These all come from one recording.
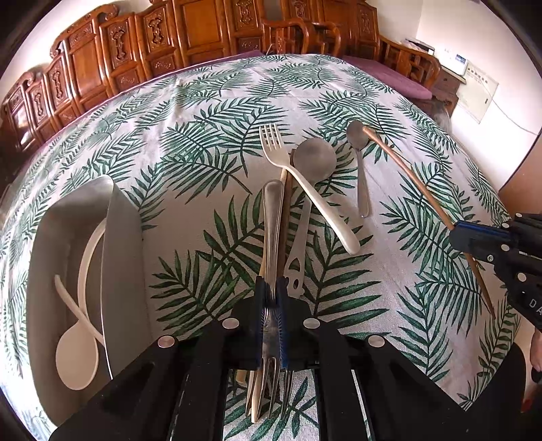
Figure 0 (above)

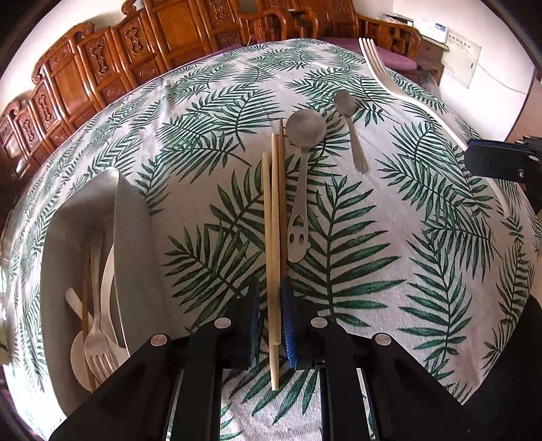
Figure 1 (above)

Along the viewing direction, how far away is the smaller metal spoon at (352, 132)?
Maybe 0.20 m.

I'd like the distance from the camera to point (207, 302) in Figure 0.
0.14 m.

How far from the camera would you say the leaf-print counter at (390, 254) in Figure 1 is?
The leaf-print counter at (390, 254) in Figure 1 sits about 0.14 m away.

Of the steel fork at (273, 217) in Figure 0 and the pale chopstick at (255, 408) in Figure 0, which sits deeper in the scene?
I'd go with the steel fork.

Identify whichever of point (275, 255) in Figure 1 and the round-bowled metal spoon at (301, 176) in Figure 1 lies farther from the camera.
That's the round-bowled metal spoon at (301, 176) in Figure 1.

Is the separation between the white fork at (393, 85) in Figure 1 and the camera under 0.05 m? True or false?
false

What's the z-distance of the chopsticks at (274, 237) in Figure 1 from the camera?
About 0.15 m from the camera.

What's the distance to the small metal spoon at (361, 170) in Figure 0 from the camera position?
The camera is 0.20 m from the small metal spoon at (361, 170) in Figure 0.

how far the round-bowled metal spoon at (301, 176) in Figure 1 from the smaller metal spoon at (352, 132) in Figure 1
Just about 0.09 m.

